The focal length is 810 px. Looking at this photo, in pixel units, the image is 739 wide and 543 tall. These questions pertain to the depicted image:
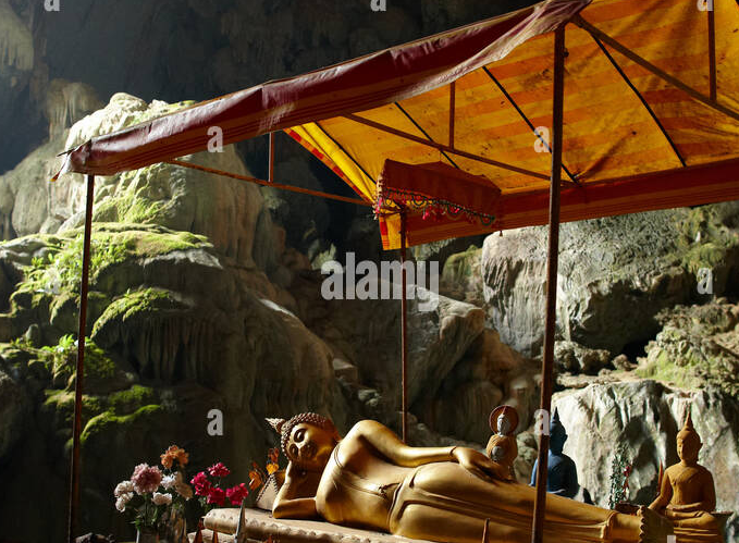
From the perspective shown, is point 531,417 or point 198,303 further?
point 531,417

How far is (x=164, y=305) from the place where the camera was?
1046 centimetres

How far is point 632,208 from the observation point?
657 centimetres

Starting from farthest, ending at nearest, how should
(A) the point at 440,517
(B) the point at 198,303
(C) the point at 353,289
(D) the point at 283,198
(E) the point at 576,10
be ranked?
(D) the point at 283,198, (C) the point at 353,289, (B) the point at 198,303, (A) the point at 440,517, (E) the point at 576,10

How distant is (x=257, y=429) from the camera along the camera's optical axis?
10.7 meters

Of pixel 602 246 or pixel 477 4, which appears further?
pixel 477 4

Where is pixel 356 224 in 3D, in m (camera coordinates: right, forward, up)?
(-0.28, 18.15, 1.02)

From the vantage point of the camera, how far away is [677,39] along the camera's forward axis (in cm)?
470

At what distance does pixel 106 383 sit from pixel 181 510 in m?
5.33

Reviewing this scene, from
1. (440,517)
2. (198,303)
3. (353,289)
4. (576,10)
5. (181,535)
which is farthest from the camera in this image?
(353,289)

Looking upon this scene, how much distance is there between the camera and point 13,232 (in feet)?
54.9

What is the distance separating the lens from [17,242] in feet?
40.1

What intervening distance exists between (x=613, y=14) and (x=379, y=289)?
11.2 metres

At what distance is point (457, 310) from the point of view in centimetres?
1343

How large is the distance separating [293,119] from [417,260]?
12.0m

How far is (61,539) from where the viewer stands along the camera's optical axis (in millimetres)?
9379

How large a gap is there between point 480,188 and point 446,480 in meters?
2.51

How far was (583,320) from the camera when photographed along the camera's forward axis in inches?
519

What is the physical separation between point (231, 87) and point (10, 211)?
5802mm

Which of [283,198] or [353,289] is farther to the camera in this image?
[283,198]

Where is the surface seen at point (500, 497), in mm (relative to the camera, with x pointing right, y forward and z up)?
(671, 4058, -1163)

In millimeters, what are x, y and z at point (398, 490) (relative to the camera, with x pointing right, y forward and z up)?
(165, 4417, -1220)

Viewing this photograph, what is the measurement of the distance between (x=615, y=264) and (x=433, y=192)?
8602mm
